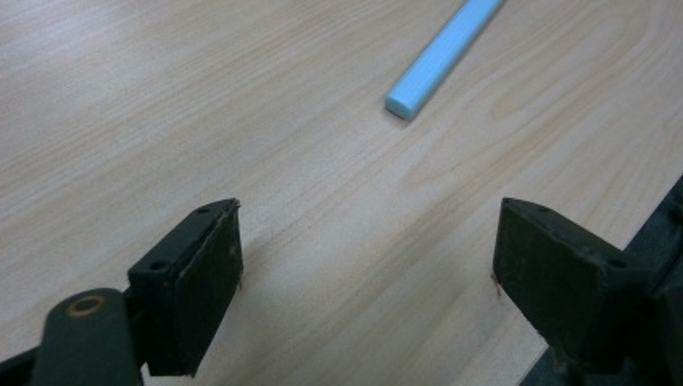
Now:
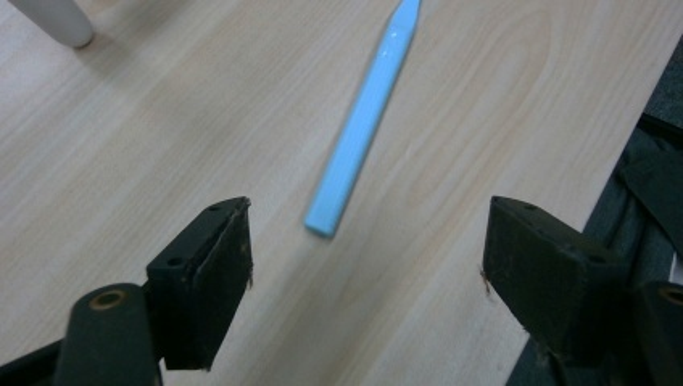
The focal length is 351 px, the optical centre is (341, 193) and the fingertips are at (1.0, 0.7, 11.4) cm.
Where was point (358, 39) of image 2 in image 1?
out of view
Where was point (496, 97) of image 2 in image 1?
[590, 51]
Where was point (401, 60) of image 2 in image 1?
[501, 1]
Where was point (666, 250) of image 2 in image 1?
out of view
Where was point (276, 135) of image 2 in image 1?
[371, 29]
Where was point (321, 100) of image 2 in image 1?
[419, 14]
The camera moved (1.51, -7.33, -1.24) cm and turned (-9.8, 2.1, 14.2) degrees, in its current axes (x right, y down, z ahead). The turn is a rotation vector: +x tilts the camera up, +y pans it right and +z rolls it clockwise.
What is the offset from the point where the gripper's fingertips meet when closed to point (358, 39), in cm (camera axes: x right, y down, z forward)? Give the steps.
Match in image 1: out of view, so can't triangulate
Depth ~ 16.7 cm
Right of the camera = (x - centre x) * depth / focal length = (358 - 341) * 16.7 / 351 = 0.8 cm
Down from the camera = (y - centre y) * depth / focal length = (39 - 193) * 16.7 / 351 = -7.3 cm
Offset = (right, down, depth) - fingertips = (0.8, -7.3, 16.7) - (1.0, 0.7, 11.4) = (-0.2, -8.0, 5.3) cm
Would the fingertips close on that exact spot? no
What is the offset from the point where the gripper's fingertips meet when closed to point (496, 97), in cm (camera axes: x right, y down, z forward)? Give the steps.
Match in image 1: (590, 51)
Lens distortion: small
Corrected for the turn = (590, 51) rotated by (9.8, -2.1, -14.2) degrees = (543, -82)
Shift in y = -82 - 97 = -179 px
Pixels from centre = -82 - 193 = -275 px
Depth = (focal length * move down - pixels from centre * move ahead) / shift = (351 * (-7.33) - (-275) * (-1.24)) / (-179) = (-2572.83 - 341) / (-179) = -2913.83 / (-179) = 16.3 cm
Right of the camera = (x - centre x) * depth / focal length = (496 - 341) * 16.3 / 351 = 7.2 cm
Down from the camera = (y - centre y) * depth / focal length = (97 - 193) * 16.3 / 351 = -4.5 cm
Offset = (right, down, depth) - fingertips = (7.2, -4.5, 16.3) - (1.0, 0.7, 11.4) = (6.2, -5.2, 4.9) cm
Would the fingertips close on that exact spot? no
